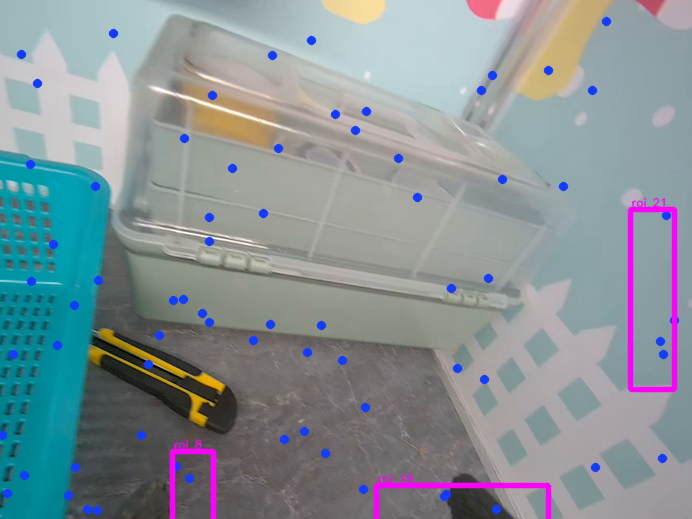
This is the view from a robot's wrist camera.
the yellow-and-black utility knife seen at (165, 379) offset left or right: left 0.124 meters
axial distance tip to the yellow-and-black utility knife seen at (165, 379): 0.182 meters
